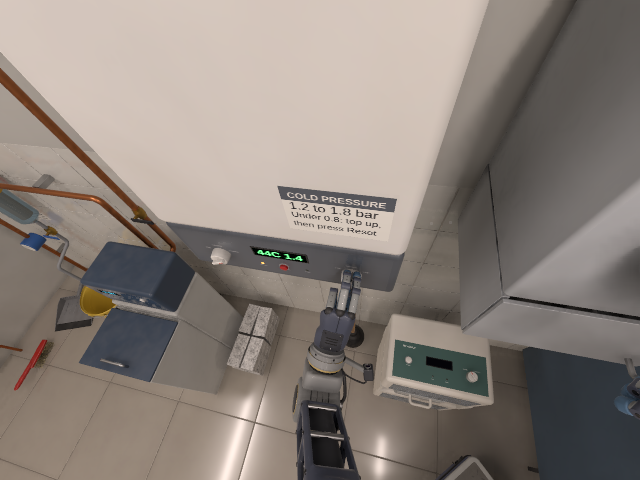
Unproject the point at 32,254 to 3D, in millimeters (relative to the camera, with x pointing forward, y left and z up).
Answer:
(1849, 1858, -94)

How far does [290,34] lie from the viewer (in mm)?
199

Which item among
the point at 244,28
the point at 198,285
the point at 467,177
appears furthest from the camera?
the point at 198,285

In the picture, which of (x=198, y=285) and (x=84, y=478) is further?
(x=84, y=478)

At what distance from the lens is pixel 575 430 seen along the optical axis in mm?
1059

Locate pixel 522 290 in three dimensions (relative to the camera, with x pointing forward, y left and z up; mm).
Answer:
(423, -299, -75)

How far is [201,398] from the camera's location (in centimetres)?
157.6

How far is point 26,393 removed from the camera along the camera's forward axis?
167.3 centimetres

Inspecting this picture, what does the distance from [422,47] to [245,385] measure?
1.754 meters

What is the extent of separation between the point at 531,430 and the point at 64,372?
2.576 metres

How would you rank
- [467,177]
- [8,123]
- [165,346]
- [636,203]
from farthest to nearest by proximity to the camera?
[165,346], [8,123], [467,177], [636,203]

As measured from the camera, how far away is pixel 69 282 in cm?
205.3

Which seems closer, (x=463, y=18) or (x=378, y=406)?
(x=463, y=18)

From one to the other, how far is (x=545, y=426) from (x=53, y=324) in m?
2.816

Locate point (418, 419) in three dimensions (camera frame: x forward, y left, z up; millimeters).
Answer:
(1437, -495, -902)

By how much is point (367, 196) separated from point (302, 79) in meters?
0.142

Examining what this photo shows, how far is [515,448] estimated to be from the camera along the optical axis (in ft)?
4.410

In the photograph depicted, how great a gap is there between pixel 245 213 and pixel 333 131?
0.663ft

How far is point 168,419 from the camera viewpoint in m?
1.536

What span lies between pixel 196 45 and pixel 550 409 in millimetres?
1693

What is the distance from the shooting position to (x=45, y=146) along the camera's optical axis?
2.975ft

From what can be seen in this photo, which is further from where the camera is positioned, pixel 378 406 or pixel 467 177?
pixel 378 406

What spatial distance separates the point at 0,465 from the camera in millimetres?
1492
